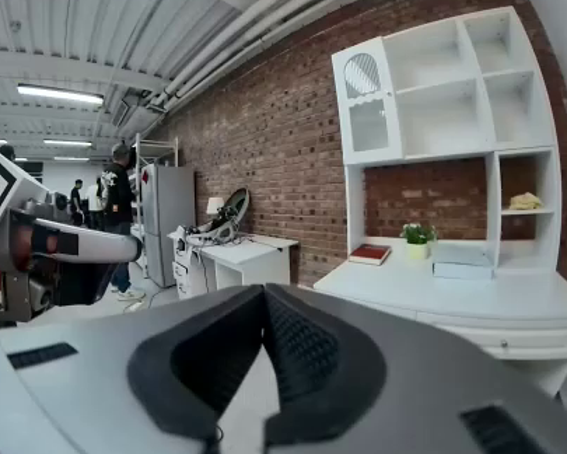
The brick wall located at 261,131 further away than the cabinet door located at 364,104?
=> yes
How much distance lies between the brick wall located at 261,131 and the point at 212,215, point to point in m?
=> 1.0 meters
Which is closer to where the photo was taken from, the point at 303,86 or the point at 346,81?
=> the point at 346,81
Estimate the true distance between the cabinet door located at 364,104 and the point at 293,25. I need it in m.
=> 1.2 meters
Report the point-to-point distance between the point at 363,192 and the point at 388,216. I need it in m.
=> 0.2 meters
Is the point at 212,215 located more distant from the camera compared to the point at 315,102?
=> yes
Is the point at 363,192 nearer than 2 meters to the camera or not?
=> yes
Need depth of the point at 388,216 from the camera. I need it in m.
=> 1.3 meters
